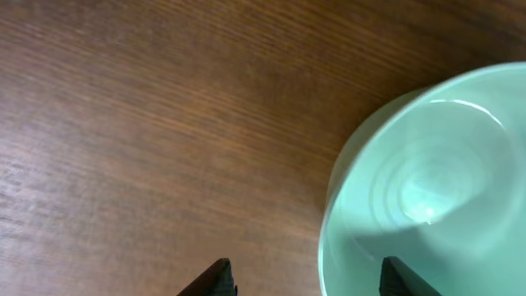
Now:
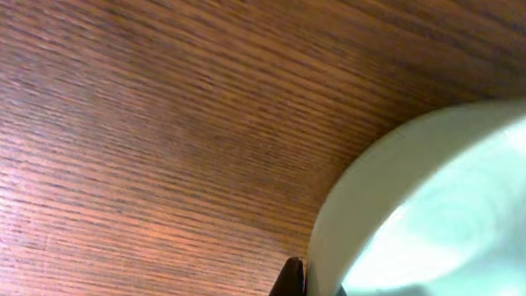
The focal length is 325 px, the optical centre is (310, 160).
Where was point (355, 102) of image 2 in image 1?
[374, 53]
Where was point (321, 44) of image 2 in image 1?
[350, 9]
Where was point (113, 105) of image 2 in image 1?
[208, 48]
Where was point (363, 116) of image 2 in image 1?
[380, 64]
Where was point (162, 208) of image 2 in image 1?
[233, 127]
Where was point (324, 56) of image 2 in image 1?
[352, 18]
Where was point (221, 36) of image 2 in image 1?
[283, 2]
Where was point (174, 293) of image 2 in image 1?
[236, 197]
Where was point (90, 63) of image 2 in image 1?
[196, 18]
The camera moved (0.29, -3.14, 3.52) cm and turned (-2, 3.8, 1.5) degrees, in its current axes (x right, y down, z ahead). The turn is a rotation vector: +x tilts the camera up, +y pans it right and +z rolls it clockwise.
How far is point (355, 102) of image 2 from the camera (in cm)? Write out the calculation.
Match in image 1: (374, 53)
Lens distortion: small
With the camera's turn undone = (374, 53) rotated by (2, -3.8, -1.5) degrees = (350, 40)
Shift in y = 40 - 102 = -62 px
Pixels from centre = 40 - 160 = -120 px
Depth = (focal length * move down - pixels from centre * move ahead) / shift = (325 * (-3.14) - (-120) * 3.52) / (-62) = (-1020.5 - (-422.4)) / (-62) = -598.1 / (-62) = 9.6 cm
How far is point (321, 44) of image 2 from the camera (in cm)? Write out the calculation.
Match in image 1: (350, 9)
Lens distortion: small
With the camera's turn undone = (350, 9) rotated by (2, -3.8, -1.5) degrees = (325, -5)
Shift in y = -5 - 44 = -49 px
Pixels from centre = -5 - 160 = -165 px
Depth = (focal length * move down - pixels from centre * move ahead) / shift = (325 * (-3.14) - (-165) * 3.52) / (-49) = (-1020.5 - (-580.8)) / (-49) = -439.7 / (-49) = 9.0 cm
